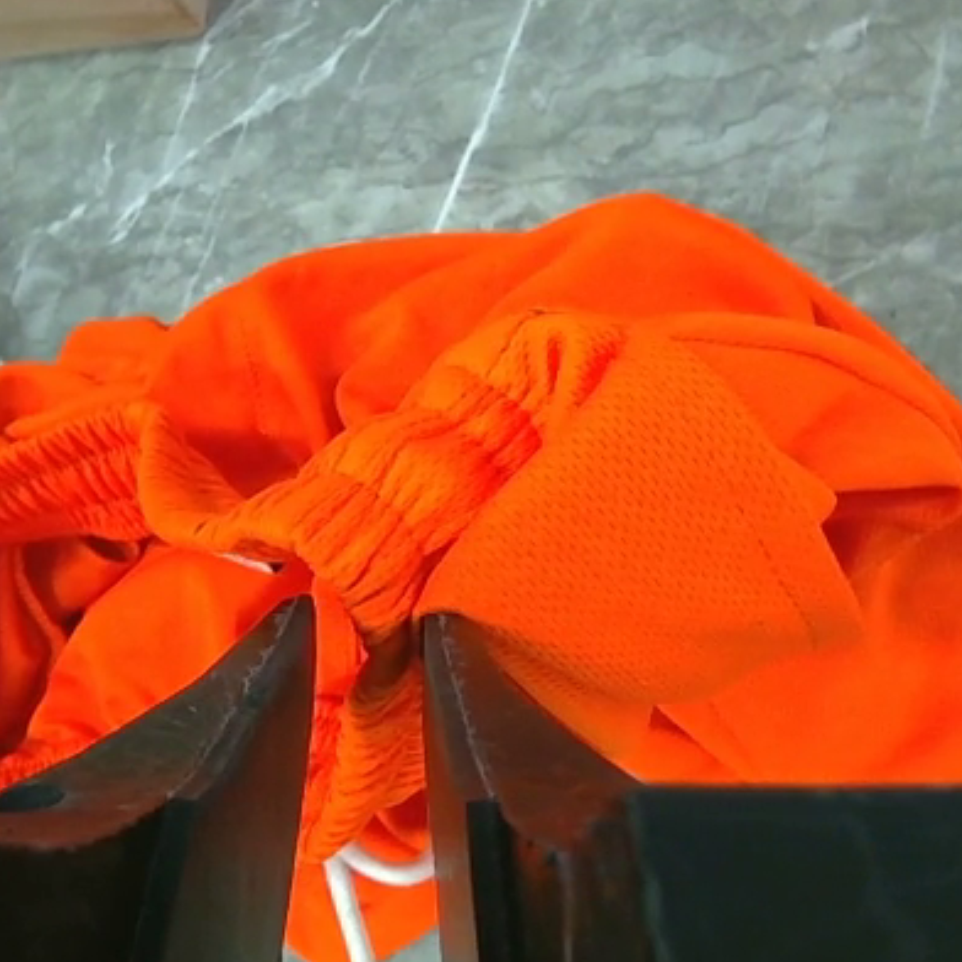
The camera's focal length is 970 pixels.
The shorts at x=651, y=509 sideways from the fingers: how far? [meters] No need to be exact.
0.05 m right
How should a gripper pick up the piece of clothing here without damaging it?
Pinch a thick fold of the fabric firmly and lift slowly so that it doesn't snag or stretch.
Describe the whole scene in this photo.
A crumpled bright orange garment with a gathered elastic band and a white cord lies on a grey marble-patterned surface. Two dark gripper fingers reach in from the bottom, on either side of a fold of the fabric. A corner of something pale and wooden shows at the top left.
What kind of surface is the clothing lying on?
A grey marble-patterned surface with white veins
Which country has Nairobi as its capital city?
Kenya
